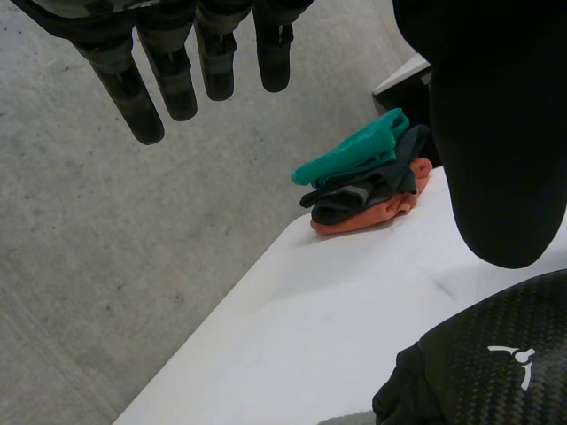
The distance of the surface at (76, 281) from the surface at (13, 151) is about 9.3 inches.
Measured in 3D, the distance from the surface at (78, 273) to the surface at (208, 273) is 10.5 inches.
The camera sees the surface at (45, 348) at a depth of 21.0 inches.
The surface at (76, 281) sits 23.1 inches from the camera.
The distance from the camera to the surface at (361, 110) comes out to 62.2 inches.
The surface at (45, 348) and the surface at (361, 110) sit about 56.9 inches from each other.
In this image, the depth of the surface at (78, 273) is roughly 23.3 inches.
